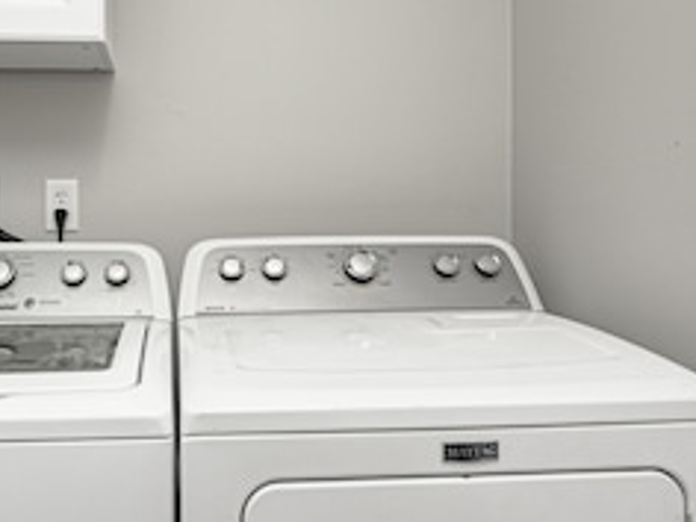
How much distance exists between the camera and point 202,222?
1.87 metres

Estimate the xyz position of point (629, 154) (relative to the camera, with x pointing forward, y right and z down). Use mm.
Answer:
(1531, 493, -200)

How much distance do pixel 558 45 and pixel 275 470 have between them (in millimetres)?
1185

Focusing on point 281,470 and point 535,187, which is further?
point 535,187

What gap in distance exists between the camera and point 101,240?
1816 millimetres

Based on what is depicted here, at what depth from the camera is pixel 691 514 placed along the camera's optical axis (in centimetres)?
113

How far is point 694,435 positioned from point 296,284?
2.66ft

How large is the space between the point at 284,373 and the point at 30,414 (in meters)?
0.36

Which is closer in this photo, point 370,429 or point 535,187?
point 370,429

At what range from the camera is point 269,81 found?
1.88 metres

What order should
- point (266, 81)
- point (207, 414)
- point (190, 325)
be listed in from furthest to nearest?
1. point (266, 81)
2. point (190, 325)
3. point (207, 414)

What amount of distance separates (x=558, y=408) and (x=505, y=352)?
24 cm

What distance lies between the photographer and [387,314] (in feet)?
5.58

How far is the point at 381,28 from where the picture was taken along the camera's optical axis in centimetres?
193

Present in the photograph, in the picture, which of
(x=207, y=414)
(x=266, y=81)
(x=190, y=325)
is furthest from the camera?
(x=266, y=81)

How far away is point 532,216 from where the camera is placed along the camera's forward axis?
1.95 meters

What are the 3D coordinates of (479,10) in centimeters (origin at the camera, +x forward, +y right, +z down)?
(199, 31, -63)

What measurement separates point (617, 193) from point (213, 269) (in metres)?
0.81

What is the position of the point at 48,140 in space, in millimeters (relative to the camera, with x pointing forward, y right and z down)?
(1773, -721, -290)

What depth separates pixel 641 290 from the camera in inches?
59.5

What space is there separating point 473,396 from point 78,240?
3.60 feet

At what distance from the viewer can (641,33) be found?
4.83 ft
